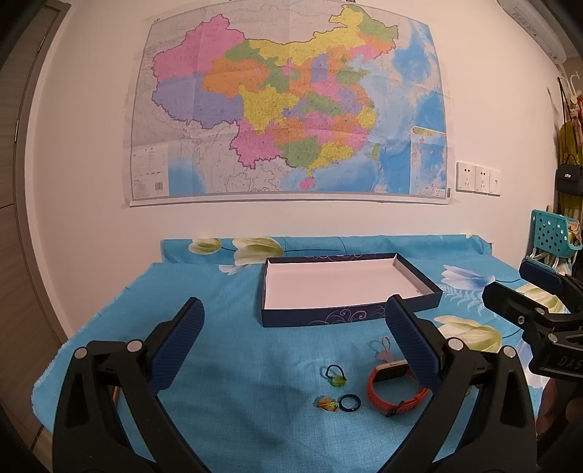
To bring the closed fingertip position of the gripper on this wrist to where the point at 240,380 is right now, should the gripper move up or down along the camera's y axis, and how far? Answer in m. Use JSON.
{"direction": "down", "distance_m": 0.124}

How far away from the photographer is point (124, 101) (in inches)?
16.98

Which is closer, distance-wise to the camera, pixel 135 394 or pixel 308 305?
pixel 135 394

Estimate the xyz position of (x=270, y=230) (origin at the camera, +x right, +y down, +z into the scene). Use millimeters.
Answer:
(-57, -10, 551)

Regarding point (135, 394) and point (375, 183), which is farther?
point (375, 183)

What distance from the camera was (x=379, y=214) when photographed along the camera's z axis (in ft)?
1.80

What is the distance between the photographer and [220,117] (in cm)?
47.1

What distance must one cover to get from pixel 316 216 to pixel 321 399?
0.42 metres

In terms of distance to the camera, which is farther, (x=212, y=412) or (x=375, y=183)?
(x=375, y=183)

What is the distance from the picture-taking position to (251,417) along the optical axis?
0.16 m

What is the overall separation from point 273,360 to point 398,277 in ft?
1.04

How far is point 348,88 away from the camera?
1.494 ft

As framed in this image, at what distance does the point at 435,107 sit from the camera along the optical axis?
46.6 centimetres

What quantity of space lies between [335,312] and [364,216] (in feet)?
1.05

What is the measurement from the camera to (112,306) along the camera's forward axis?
0.28m

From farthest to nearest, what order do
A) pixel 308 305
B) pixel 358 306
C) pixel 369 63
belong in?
pixel 369 63, pixel 308 305, pixel 358 306

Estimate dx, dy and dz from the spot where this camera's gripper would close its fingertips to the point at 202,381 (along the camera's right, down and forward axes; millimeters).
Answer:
(-99, 126, 61)

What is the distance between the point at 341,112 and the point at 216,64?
347mm

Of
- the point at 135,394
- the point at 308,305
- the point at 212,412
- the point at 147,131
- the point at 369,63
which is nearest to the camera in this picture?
the point at 135,394

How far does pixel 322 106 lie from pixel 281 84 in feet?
0.37

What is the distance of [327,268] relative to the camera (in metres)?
0.47

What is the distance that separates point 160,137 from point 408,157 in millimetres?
654

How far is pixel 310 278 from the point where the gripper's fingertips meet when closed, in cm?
31.1

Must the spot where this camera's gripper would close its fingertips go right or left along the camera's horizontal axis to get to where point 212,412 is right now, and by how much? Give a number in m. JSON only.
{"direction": "left", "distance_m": 0.078}

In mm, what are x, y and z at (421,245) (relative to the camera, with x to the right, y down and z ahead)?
(353, 29, 548)

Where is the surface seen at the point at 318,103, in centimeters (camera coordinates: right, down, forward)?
(6.0, -31.2, 46.5)

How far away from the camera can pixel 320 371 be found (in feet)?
0.72
